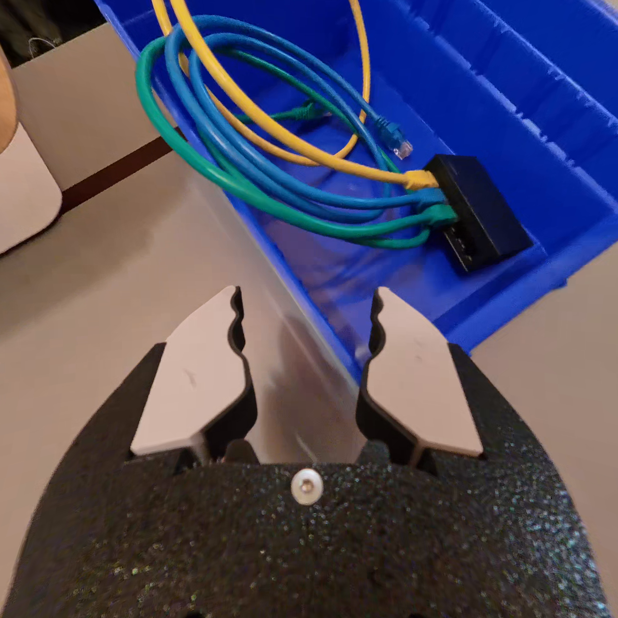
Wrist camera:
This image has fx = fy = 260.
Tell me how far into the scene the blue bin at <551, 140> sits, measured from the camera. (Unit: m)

0.171 m, roughly.

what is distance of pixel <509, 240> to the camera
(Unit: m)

It's 0.173 m away.

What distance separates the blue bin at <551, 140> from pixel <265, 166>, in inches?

Just about 7.6 in.

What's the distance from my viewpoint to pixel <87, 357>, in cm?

That's 19.7 cm.

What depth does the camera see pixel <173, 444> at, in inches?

Maybe 2.4 in.

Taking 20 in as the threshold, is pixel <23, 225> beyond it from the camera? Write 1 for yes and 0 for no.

0

